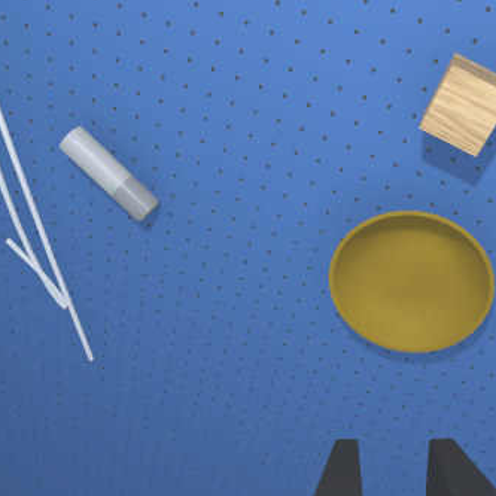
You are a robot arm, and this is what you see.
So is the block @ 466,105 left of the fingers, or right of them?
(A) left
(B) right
B
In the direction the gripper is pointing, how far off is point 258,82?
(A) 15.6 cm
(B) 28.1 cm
B
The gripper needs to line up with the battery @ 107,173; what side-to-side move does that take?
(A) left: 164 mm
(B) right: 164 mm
A
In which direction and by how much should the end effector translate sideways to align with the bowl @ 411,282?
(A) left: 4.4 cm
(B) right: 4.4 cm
B
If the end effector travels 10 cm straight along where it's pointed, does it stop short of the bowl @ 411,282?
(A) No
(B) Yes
B
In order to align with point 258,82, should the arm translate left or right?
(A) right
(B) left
B
